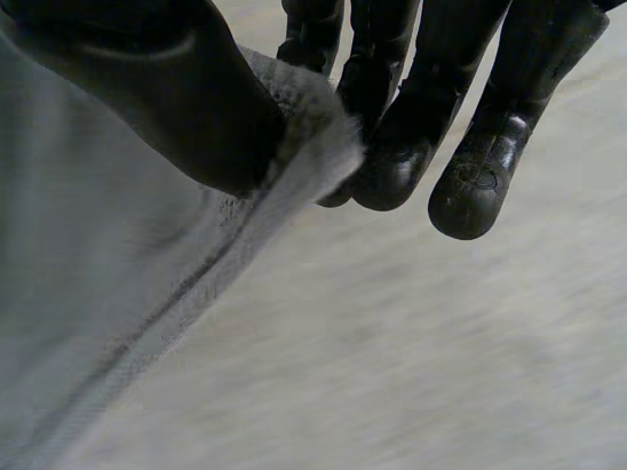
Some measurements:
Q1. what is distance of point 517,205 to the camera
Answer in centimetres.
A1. I'd say 57.3 cm.

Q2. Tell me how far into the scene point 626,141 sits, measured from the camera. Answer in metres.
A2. That's 0.595 m.

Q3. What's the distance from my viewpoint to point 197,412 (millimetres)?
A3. I'd estimate 511 mm.

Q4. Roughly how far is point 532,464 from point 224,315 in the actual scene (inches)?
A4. It's about 14.9 in.

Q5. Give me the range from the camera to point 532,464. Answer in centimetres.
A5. 46.7 cm from the camera.

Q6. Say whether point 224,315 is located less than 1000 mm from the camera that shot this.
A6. yes

